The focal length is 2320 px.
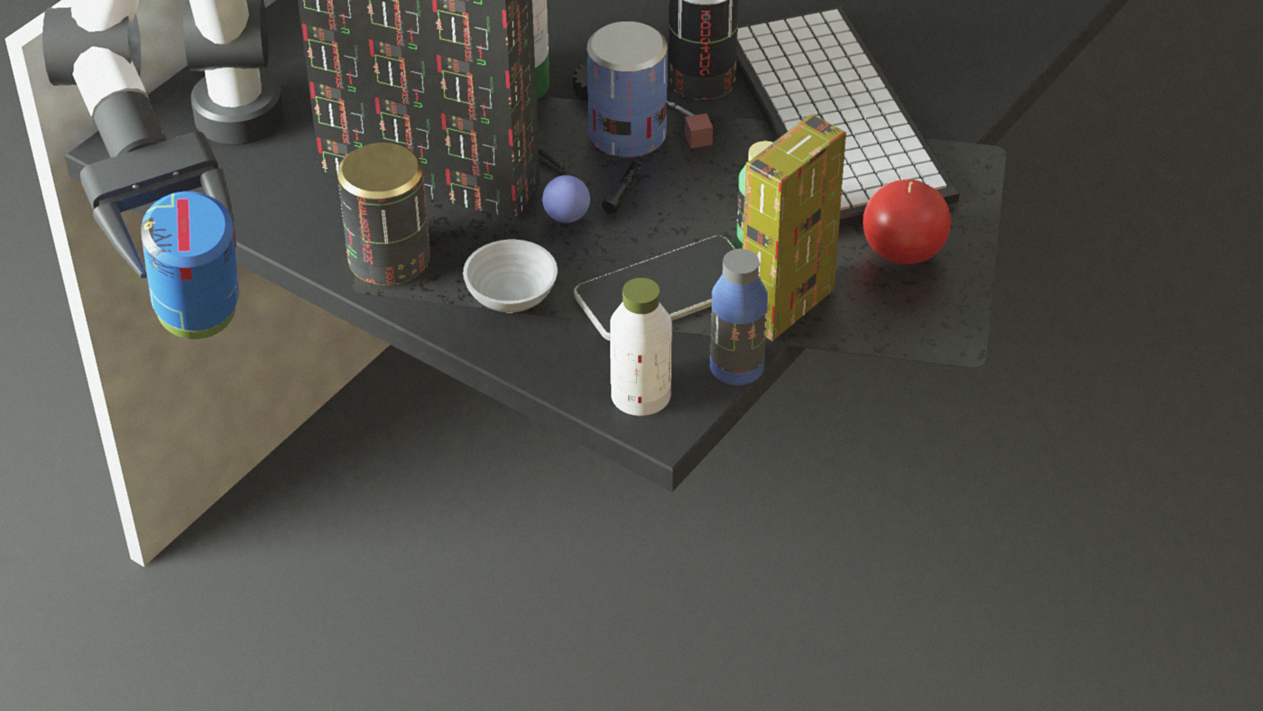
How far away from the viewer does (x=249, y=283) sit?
257.3 cm

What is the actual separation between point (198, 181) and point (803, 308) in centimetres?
53.2

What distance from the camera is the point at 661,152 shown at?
220.0cm

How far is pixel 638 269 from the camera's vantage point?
2073 millimetres

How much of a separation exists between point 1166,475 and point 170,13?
1263 millimetres

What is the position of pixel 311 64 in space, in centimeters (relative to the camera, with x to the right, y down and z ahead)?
(-28.8, -26.2, 209.1)

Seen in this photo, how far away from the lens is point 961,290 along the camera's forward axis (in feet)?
6.772

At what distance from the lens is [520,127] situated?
6.814 ft

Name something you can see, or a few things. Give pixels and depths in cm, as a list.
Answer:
- can (627, 88): 213.1 cm
- box (796, 217): 194.1 cm

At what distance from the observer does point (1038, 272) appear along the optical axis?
2.972 m

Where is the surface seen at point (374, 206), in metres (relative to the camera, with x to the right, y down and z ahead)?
(-0.221, -0.128, 2.000)

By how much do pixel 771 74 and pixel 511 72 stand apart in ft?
1.110

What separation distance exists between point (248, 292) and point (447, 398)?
1.101 feet

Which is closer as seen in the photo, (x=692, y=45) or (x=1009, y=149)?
(x=692, y=45)

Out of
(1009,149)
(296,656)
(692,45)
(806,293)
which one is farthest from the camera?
(1009,149)

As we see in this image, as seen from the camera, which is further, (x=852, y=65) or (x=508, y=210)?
(x=852, y=65)

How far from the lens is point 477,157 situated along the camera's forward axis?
6.875ft

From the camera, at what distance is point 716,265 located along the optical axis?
6.812ft
